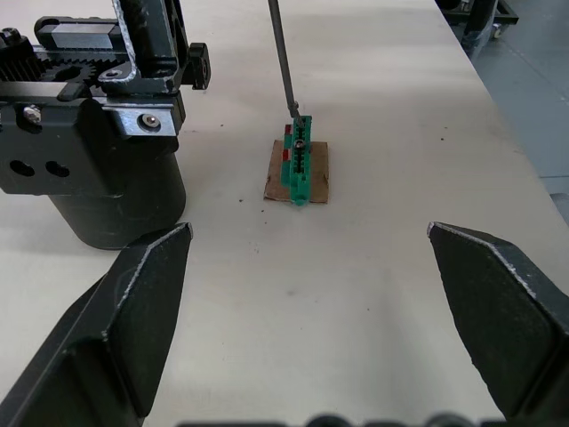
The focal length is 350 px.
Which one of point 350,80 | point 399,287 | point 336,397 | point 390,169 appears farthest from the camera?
point 350,80

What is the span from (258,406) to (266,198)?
8.1cm

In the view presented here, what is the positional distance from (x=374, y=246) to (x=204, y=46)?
0.304 feet

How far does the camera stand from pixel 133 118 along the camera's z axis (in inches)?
3.70

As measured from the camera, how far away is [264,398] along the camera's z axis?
0.10 m

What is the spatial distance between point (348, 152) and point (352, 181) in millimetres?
21

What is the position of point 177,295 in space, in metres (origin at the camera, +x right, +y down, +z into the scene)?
(-0.026, 0.021, 0.087)

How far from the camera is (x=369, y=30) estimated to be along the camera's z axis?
27.1 cm

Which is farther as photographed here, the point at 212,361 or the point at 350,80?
the point at 350,80

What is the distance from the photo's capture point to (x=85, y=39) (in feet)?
0.36

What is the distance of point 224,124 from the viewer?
18.9cm

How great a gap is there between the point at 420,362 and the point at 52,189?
120 millimetres

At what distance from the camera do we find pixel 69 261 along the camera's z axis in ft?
0.44

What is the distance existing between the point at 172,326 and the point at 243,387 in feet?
0.12

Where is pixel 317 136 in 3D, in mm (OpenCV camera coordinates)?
(18, -39, 182)

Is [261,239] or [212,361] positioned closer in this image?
[212,361]

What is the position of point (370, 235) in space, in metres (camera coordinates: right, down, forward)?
(0.034, 0.009, 0.139)

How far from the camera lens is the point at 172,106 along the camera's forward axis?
0.305 feet

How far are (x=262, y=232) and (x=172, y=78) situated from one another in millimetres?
68

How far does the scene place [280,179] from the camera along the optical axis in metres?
0.16

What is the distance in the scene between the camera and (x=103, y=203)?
0.12m

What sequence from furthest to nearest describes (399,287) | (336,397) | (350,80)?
1. (350,80)
2. (399,287)
3. (336,397)

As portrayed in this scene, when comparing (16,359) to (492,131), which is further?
(492,131)
